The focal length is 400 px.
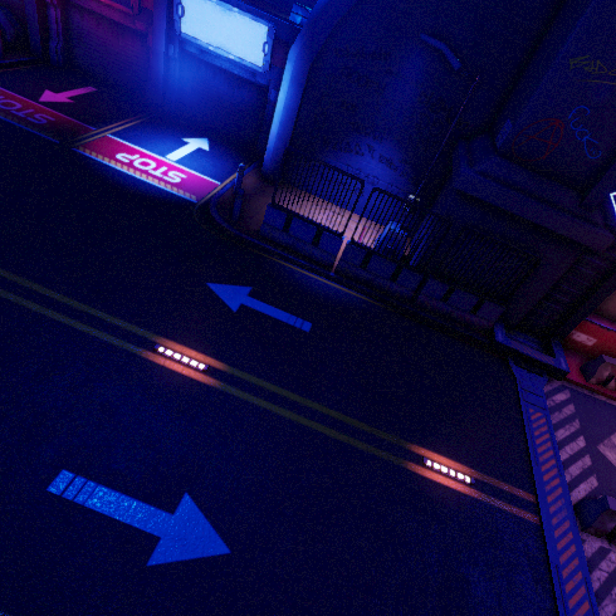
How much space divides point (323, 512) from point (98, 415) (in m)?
4.37

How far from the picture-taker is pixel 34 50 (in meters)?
17.4

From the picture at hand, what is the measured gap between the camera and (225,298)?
1041 cm

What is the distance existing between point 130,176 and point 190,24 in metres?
6.47

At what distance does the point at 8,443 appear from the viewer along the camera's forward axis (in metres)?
6.49

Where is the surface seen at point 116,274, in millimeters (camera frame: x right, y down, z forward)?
(-4604, -779, 9897)

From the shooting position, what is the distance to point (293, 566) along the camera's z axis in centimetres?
632

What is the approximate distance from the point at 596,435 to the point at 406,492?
6.74 m

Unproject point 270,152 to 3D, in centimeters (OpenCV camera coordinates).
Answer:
(-135, -570, 1512)

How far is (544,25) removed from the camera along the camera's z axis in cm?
1120

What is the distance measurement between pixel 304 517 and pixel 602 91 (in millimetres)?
11385

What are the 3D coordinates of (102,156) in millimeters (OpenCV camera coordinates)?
(-6729, -4942, 13640)

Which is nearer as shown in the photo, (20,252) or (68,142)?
(20,252)

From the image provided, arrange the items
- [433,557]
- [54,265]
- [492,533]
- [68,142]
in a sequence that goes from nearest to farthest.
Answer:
1. [433,557]
2. [492,533]
3. [54,265]
4. [68,142]

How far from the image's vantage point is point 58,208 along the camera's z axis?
1106 cm

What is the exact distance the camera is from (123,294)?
9.49 meters

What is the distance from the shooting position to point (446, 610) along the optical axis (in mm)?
6471

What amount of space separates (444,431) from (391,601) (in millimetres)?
3948

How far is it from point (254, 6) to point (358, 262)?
393 inches

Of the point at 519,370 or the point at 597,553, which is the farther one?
the point at 519,370

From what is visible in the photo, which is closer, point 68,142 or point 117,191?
point 117,191

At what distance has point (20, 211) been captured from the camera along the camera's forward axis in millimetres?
10523

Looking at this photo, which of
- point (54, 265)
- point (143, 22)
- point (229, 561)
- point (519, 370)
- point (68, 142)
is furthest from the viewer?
point (143, 22)
